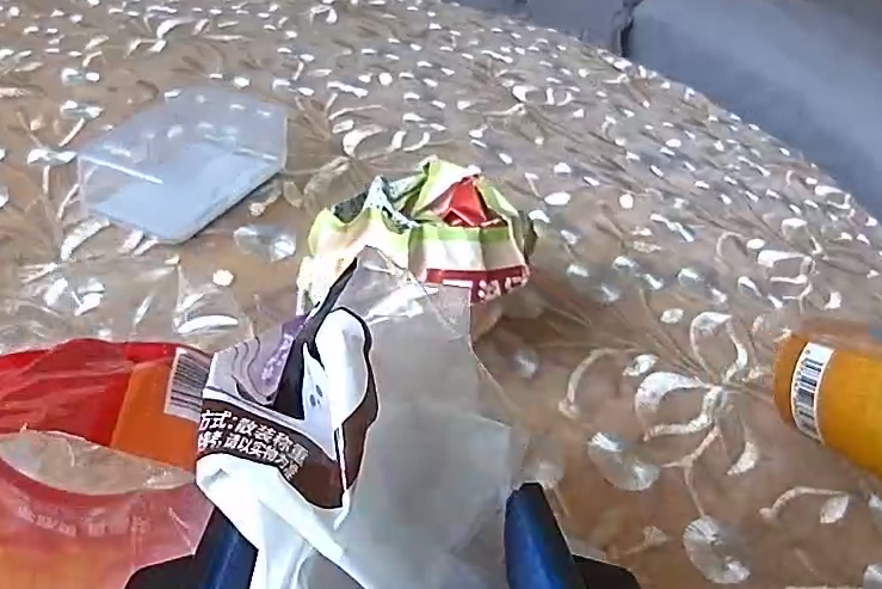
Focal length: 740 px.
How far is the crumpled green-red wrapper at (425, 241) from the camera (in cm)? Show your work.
Physical size: about 6.5 cm
Edges: (313, 224), (529, 257)
Apparent size = sqrt((529 - 313)^2 + (257 - 224)^2) = 219 px
Depth = focal length * physical size / apparent size = 740 * 6.5 / 219 = 22.0 cm
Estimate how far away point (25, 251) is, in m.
0.26
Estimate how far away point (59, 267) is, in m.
0.25
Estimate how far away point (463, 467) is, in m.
0.10
